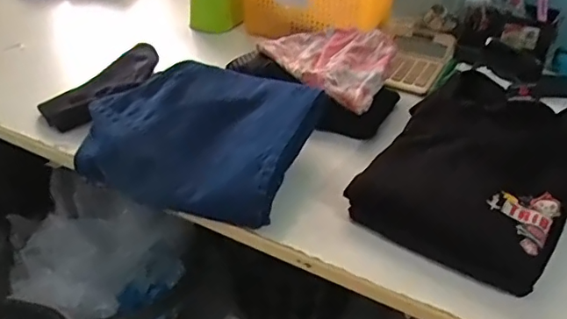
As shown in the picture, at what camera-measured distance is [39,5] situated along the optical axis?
112.6 centimetres

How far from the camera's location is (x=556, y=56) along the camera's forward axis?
0.900m

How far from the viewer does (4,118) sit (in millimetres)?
942

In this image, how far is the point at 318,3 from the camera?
34.66 inches

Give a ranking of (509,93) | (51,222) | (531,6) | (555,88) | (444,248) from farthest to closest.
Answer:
(51,222), (531,6), (555,88), (509,93), (444,248)

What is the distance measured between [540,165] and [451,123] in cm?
10.9

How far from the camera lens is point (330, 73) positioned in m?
0.721

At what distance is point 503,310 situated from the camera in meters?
0.486

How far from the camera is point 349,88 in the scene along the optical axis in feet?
2.301

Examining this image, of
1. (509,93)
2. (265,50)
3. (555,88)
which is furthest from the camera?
(555,88)

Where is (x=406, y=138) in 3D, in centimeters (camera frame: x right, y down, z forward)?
(14.9, -2.6, 64.6)

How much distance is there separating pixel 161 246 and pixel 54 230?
195mm

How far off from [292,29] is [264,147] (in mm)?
416

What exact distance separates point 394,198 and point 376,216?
2.9cm

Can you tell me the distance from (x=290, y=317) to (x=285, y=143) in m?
0.735

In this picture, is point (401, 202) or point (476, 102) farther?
point (476, 102)

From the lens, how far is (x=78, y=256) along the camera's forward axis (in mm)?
973

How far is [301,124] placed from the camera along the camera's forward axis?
59.4cm

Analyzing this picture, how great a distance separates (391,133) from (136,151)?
1.014 feet

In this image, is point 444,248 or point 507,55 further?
point 507,55

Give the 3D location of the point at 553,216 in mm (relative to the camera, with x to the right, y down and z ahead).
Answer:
(268, 56, 530)

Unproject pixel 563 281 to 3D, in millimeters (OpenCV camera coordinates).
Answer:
(268, 118, 513)

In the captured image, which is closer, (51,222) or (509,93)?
(509,93)
